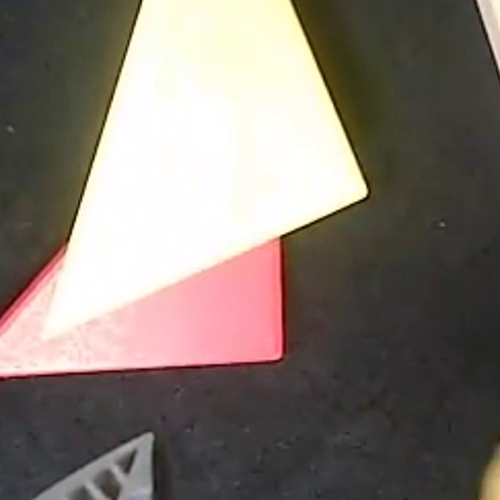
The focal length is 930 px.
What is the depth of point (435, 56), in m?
0.172
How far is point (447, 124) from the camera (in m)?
0.179
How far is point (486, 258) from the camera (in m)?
0.193
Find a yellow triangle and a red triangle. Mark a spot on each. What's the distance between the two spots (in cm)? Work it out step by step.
Yellow triangle: pixel (223, 157), depth ≈ 16.4 cm
Red triangle: pixel (223, 317), depth ≈ 18.8 cm
Gap in the image plane ≈ 2.8 cm
Depth gap = 18.8 − 16.4 = 2.4 cm
Distance = √(gap in the image plane² + depth gap²) = √(2.8² + 2.4²) = 3.7 cm
